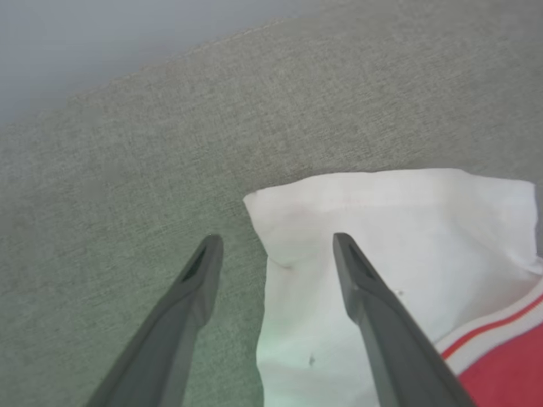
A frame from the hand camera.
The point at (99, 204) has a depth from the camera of 16.0 centimeters.
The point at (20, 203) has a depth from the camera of 16.2 centimeters.
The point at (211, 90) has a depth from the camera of 16.6 centimeters.
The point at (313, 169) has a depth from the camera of 16.0 centimeters.
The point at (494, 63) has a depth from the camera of 16.8 centimeters.
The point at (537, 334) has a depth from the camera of 12.8 centimeters.
